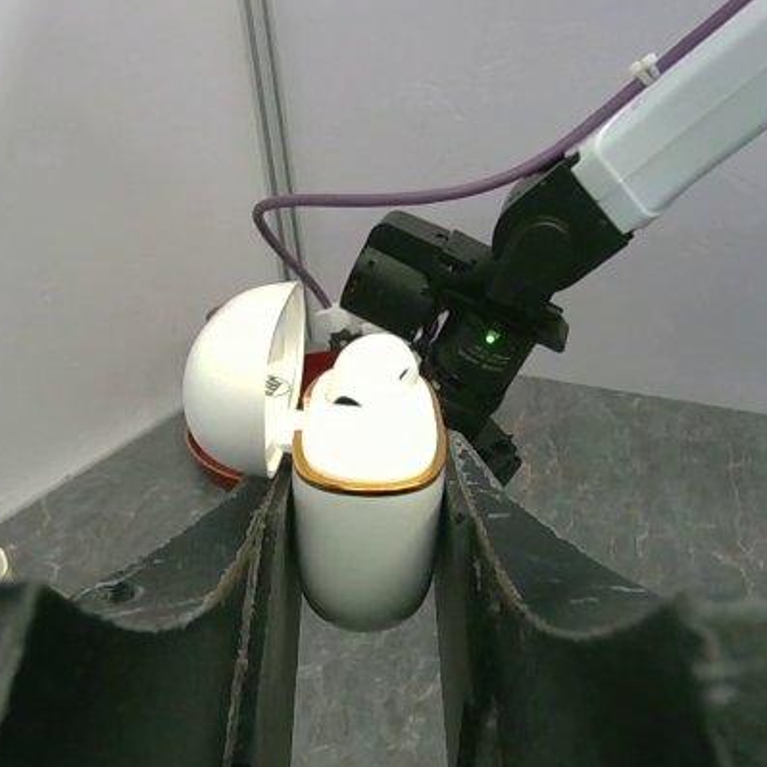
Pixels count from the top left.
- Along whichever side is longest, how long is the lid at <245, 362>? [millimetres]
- 31 mm
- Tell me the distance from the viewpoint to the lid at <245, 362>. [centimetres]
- 12.1 cm
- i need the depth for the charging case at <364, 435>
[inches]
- 4.4 in
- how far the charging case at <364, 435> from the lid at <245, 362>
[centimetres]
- 2.4 cm
